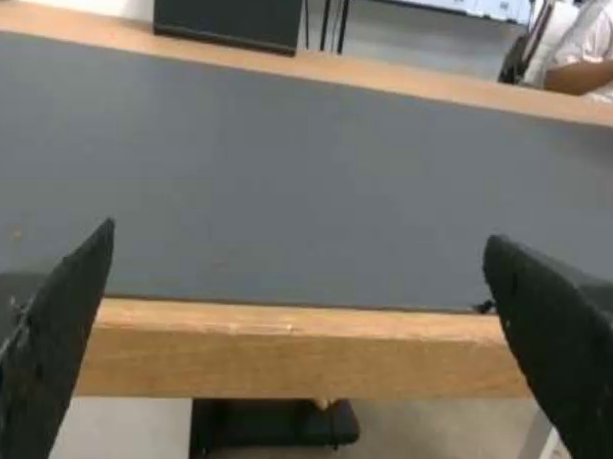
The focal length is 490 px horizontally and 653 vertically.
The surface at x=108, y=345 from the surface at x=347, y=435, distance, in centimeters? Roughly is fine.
114

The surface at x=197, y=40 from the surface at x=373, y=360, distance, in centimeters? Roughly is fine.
54

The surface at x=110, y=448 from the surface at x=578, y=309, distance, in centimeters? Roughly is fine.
111

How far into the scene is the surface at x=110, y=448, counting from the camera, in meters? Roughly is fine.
1.03

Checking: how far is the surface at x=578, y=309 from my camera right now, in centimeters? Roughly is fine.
10

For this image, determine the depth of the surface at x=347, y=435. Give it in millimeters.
1259

